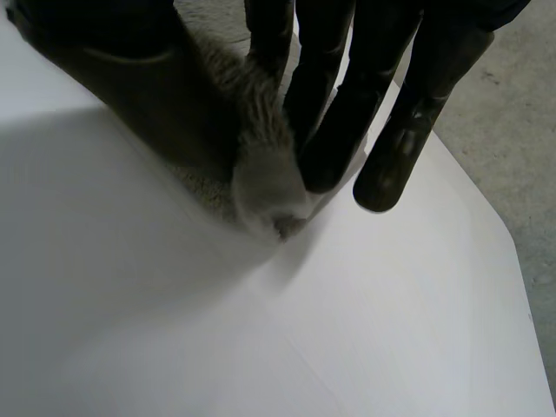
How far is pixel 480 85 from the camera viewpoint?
0.52 meters

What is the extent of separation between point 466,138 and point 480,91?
74mm

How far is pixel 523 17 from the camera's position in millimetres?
468

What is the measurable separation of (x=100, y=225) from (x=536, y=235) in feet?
2.20

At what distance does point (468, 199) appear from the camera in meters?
0.47

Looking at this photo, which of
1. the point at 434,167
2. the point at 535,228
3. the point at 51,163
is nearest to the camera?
the point at 51,163

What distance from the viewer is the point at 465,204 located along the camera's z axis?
43.7cm

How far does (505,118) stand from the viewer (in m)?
0.52

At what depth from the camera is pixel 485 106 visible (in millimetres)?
527

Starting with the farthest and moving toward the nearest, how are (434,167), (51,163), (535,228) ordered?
1. (535,228)
2. (434,167)
3. (51,163)

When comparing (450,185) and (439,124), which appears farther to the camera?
(439,124)

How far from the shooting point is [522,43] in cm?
47.9

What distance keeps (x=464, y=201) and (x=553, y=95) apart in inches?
8.74

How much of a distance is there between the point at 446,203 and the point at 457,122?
0.25 metres

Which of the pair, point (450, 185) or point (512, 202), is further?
point (512, 202)

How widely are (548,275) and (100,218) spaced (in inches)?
28.00

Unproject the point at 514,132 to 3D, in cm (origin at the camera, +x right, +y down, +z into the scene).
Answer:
(36.9, -11.3, 52.2)

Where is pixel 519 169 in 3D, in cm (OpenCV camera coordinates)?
(38.9, -5.7, 53.8)

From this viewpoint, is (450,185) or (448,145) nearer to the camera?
(450,185)

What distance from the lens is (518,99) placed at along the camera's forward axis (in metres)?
0.51

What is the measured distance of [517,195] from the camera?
0.55 meters

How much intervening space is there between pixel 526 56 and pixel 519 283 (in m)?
0.32

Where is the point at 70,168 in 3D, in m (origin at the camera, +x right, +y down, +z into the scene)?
(-0.065, -0.012, 0.108)
